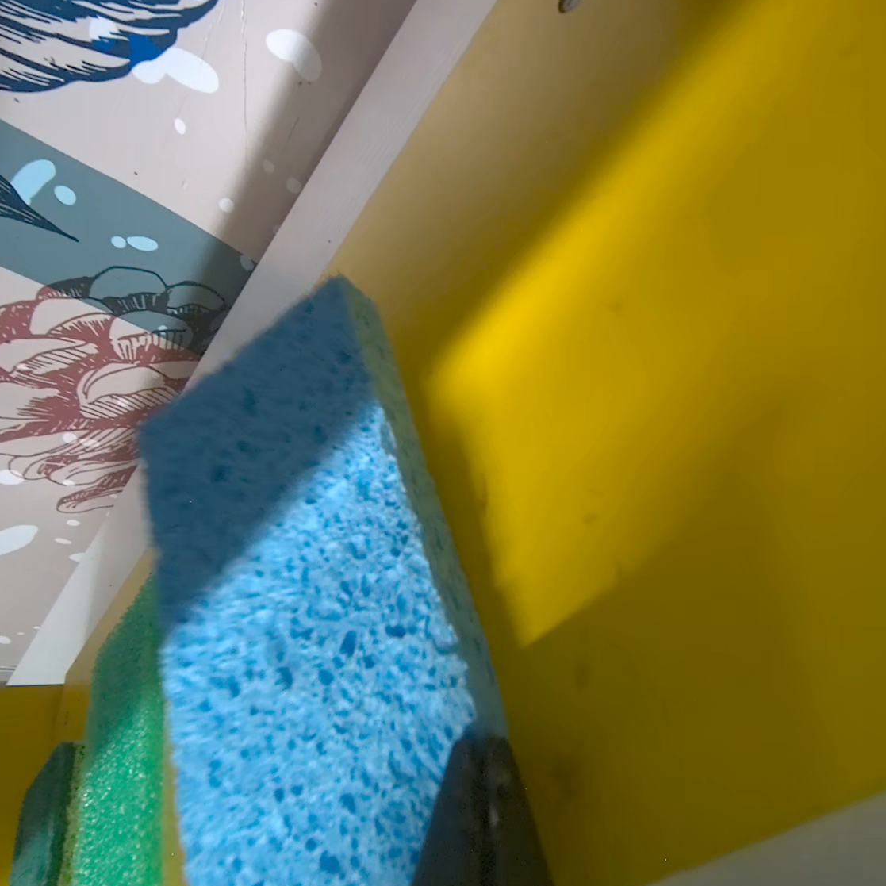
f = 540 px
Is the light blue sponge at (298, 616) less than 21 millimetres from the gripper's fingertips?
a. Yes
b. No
b
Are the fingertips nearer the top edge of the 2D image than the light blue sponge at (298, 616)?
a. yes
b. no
b
